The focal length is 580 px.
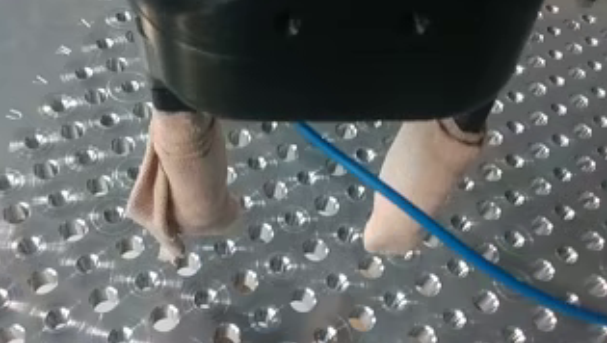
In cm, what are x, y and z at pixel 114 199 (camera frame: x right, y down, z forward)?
(-6.7, 1.0, 20.4)

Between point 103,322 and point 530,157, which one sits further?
point 530,157

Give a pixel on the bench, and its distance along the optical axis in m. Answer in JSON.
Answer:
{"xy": [2, 216], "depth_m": 0.193}

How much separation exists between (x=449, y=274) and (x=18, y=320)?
14.2 cm

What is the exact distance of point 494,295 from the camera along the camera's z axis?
207mm

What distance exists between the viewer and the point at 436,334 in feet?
0.637

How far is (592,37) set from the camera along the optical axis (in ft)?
1.028

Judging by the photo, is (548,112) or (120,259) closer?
(120,259)

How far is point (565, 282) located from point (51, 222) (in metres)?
0.182

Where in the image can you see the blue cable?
(359, 166)

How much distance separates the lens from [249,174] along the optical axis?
222mm

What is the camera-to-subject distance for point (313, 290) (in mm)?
196

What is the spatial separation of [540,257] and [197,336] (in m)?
0.128

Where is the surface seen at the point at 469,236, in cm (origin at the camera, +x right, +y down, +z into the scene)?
(6.1, 2.4, 22.1)

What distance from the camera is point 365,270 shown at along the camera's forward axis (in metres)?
0.206

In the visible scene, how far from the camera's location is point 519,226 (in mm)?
228

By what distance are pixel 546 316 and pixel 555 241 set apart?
0.033 metres

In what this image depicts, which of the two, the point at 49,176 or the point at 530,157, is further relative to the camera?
the point at 530,157

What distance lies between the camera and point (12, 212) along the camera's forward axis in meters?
0.194
